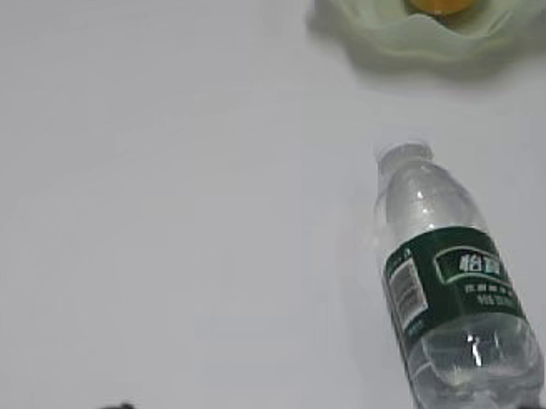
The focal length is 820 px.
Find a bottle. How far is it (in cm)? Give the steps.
Location: (465, 338)
Edge pixels: (388, 307), (501, 262)
Size in pixels = sqrt((501 - 388)^2 + (307 - 262)^2) = 122 px
True size ≈ 5.8 cm
Distance from the camera = focal length * true size / size in pixels = 820 * 5.8 / 122 = 39.0 cm
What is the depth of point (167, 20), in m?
0.634
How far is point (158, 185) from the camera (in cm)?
51.1
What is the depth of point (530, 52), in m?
0.582
